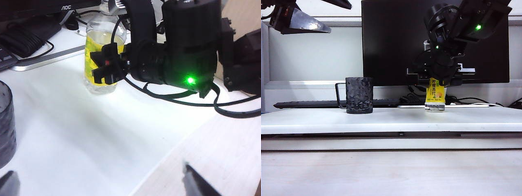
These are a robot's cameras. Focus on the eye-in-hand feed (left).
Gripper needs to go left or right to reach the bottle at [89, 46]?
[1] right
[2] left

2

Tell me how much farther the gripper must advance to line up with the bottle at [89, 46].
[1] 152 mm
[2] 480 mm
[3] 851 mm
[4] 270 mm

4

